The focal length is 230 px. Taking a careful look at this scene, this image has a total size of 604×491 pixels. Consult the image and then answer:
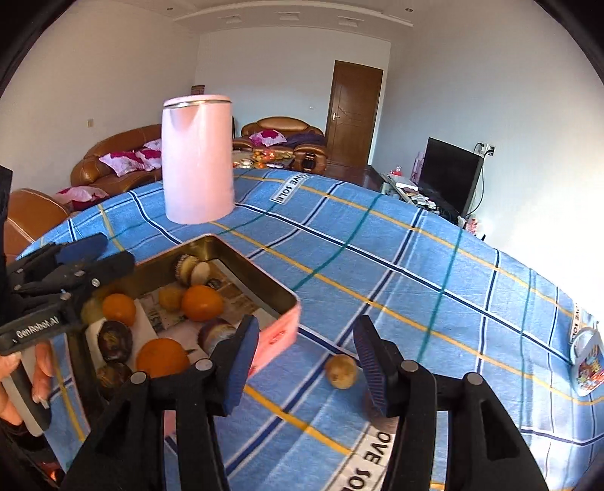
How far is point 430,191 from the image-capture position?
5.510 feet

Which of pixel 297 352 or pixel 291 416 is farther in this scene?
pixel 297 352

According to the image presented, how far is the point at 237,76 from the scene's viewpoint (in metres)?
3.05

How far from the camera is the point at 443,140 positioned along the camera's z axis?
167.0 cm

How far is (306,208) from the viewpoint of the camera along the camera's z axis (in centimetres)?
39.2

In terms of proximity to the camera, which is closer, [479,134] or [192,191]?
[192,191]

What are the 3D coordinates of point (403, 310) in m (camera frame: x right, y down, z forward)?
(0.116, 0.059, 0.251)

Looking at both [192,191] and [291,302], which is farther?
[192,191]

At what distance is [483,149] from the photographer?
3.656 feet

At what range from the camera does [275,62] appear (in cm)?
292.8

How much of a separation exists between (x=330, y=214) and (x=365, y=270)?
0.400ft

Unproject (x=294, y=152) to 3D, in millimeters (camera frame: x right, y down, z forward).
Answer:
(-142, -1492, 2966)

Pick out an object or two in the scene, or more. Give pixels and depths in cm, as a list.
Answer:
- loose fruit (341, 370): 16.4 cm

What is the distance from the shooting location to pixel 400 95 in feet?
8.49

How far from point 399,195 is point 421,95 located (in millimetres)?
1492

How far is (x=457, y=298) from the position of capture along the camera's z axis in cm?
26.5

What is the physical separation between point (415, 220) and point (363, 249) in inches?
4.14

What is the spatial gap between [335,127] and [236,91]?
6.354ft
